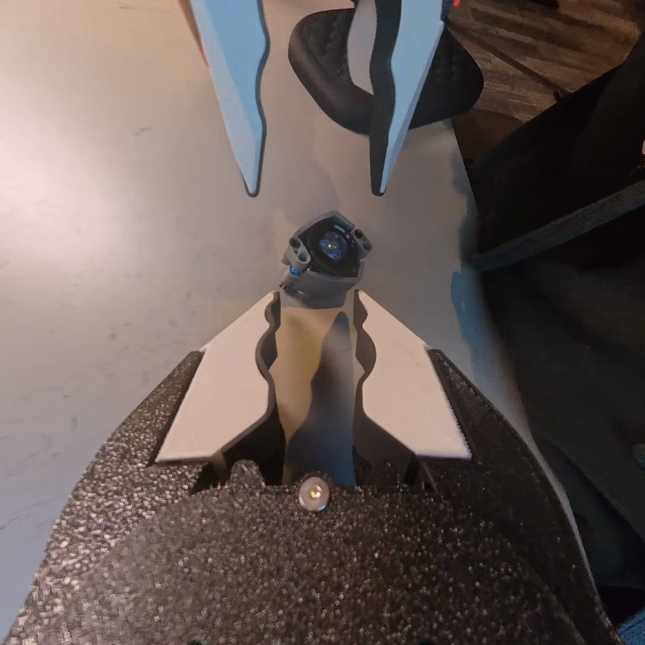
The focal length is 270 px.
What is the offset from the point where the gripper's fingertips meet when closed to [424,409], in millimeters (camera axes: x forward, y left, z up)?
(-79, -28, -38)

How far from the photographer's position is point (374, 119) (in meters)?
0.126

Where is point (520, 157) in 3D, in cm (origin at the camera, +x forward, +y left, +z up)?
(20.1, -14.7, 12.3)

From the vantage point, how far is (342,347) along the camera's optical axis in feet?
0.540

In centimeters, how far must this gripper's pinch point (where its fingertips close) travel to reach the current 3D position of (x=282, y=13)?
29.3

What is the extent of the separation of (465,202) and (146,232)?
239mm

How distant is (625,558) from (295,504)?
216 millimetres

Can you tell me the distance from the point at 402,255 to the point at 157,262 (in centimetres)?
15.9

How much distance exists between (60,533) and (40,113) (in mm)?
241

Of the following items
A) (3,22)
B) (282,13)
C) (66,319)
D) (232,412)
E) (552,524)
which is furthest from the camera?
(282,13)

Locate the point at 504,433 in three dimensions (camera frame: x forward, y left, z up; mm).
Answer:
(68, -46, -28)

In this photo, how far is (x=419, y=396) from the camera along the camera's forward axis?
0.078m

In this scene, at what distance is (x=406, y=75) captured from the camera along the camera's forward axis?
0.362ft

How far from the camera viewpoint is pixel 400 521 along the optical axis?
48 mm

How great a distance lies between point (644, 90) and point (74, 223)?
0.302 metres

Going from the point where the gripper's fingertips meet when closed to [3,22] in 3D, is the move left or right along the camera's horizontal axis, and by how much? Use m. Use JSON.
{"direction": "left", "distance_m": 0.215}

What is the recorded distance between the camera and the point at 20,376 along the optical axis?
0.411 feet

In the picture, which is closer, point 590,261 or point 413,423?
point 413,423

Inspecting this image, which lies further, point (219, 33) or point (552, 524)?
point (219, 33)

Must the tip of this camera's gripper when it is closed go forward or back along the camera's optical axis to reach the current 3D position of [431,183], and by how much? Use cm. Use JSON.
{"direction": "forward", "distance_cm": 7.3}

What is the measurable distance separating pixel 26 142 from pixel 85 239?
0.244 feet

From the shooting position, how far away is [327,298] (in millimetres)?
172

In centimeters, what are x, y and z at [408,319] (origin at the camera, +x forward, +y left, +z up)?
(18.1, -5.7, 0.2)

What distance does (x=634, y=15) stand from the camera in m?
2.427

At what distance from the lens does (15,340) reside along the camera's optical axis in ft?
0.424

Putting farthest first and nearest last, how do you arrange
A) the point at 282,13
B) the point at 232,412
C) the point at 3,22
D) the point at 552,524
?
the point at 282,13, the point at 3,22, the point at 232,412, the point at 552,524

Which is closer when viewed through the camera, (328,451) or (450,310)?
(328,451)
